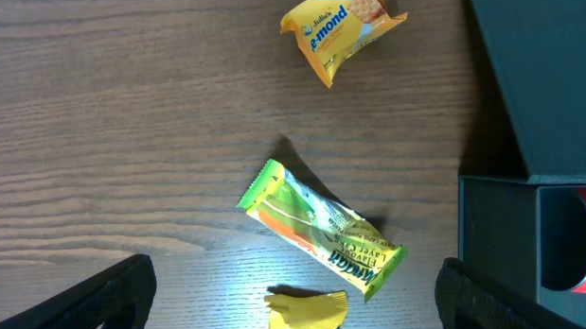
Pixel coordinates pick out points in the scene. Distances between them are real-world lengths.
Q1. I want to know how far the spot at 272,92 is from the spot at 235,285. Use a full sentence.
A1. The vector from the spot at 272,92 to the spot at 235,285 has a length of 0.16 metres.

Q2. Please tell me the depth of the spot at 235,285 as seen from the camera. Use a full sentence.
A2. The camera sees the spot at 235,285 at a depth of 0.25 metres.

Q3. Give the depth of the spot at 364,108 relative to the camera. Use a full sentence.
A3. Relative to the camera, the spot at 364,108 sits at a depth of 0.24 metres.

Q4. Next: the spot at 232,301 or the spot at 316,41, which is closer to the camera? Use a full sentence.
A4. Between the spot at 232,301 and the spot at 316,41, the one that comes first in depth is the spot at 316,41.

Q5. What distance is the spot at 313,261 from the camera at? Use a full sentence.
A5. From the viewpoint of this photo, the spot at 313,261 is 0.25 metres away.

